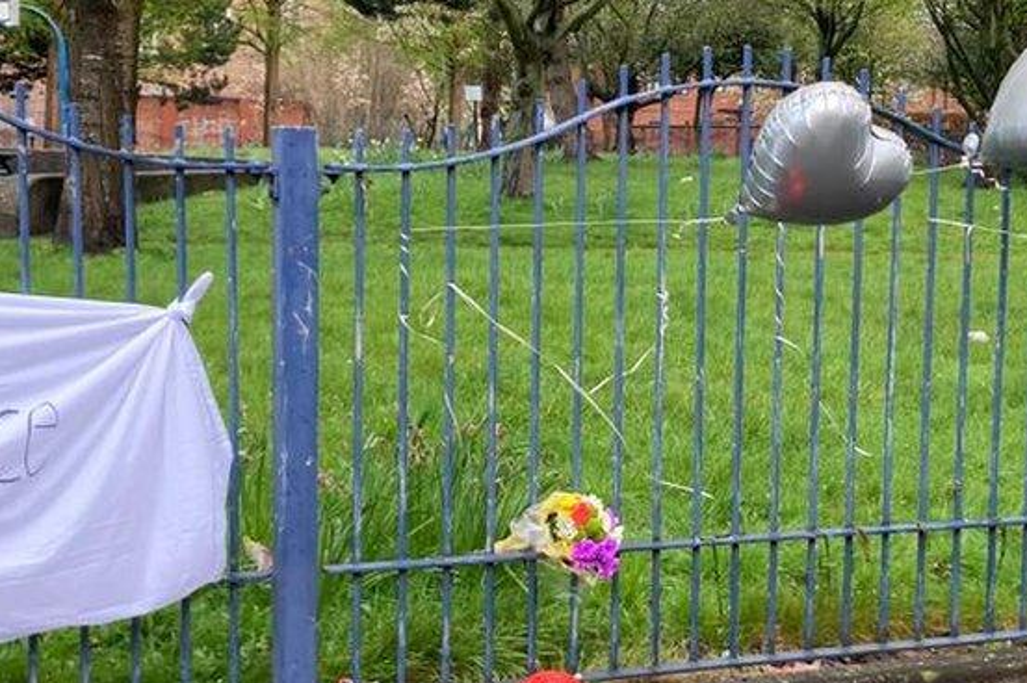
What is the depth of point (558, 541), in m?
5.172
